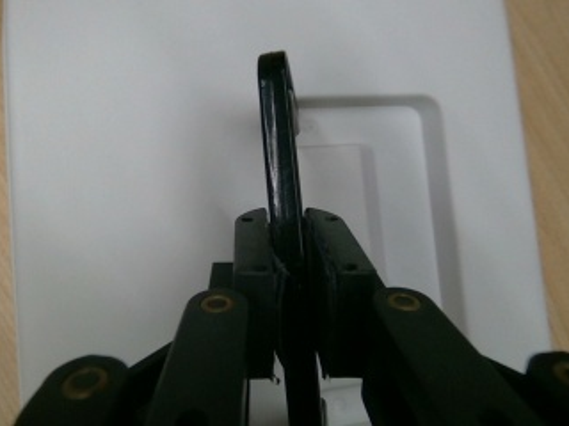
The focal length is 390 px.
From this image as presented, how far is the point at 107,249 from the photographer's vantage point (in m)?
0.133

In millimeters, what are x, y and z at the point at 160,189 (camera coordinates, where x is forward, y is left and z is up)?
(138, 45, 9)

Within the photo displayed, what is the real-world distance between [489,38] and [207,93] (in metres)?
0.124

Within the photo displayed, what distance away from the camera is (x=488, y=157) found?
0.168 meters

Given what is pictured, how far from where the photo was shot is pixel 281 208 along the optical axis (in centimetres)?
8.8

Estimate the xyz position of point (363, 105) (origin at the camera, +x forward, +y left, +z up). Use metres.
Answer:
(0.158, -0.031, 0.043)

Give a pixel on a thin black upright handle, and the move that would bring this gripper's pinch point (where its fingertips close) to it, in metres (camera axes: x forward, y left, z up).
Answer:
[281, 151], offset (-0.024, 0.000, 0.020)

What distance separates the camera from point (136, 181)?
0.136 metres

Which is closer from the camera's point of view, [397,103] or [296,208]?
[296,208]

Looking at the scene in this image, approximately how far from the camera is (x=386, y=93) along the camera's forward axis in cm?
16.0

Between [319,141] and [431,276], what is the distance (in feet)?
0.229

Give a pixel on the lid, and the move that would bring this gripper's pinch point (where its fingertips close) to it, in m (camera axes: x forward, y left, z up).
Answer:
(143,178), offset (0.024, 0.051, 0.019)

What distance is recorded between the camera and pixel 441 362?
56 mm

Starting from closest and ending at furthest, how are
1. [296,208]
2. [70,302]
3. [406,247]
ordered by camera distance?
[296,208]
[70,302]
[406,247]

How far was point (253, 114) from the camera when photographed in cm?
14.7

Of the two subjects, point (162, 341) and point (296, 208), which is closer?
point (296, 208)

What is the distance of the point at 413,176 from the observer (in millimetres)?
160

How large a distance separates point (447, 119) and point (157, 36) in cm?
12.0

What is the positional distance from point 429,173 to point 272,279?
0.361 feet
